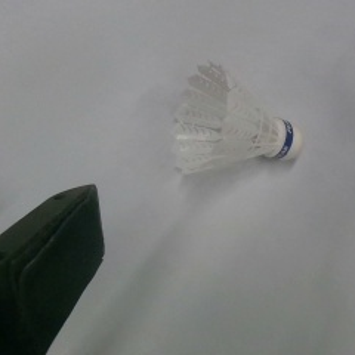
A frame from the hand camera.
the shuttlecock near column 237, row 129 depth: 6.6 inches
farther one between the surface at column 82, row 260 and the surface at column 105, row 119: the surface at column 105, row 119
the surface at column 58, row 76 depth value: 8.4 inches
